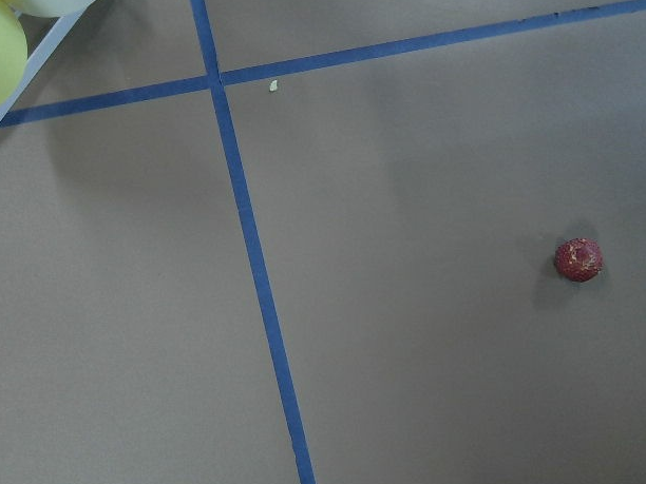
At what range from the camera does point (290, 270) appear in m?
0.34

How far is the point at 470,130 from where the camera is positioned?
0.36 m

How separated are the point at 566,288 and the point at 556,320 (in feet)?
0.08

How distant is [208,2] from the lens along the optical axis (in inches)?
13.68

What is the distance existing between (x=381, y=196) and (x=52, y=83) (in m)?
0.24

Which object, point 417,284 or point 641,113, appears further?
point 641,113

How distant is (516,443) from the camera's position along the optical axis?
348 mm

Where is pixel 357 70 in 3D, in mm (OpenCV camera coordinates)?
(25, -125, 355)

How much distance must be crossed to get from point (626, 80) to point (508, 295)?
0.19m

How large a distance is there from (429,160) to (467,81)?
0.221 feet

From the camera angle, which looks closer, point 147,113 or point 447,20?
point 147,113

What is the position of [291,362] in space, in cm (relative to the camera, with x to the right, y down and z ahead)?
(-2.1, 8.2, 33.6)

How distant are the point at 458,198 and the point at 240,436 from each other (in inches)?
8.84

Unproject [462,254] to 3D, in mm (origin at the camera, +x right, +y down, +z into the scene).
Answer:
(101, 9, 353)

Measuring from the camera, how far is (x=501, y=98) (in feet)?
1.20

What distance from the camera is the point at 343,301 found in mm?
342

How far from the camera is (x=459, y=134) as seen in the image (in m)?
0.36

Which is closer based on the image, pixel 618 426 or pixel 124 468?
pixel 124 468

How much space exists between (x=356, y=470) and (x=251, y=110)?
0.852 ft

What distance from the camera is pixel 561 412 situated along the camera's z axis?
13.87 inches

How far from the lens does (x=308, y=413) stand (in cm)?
33.5
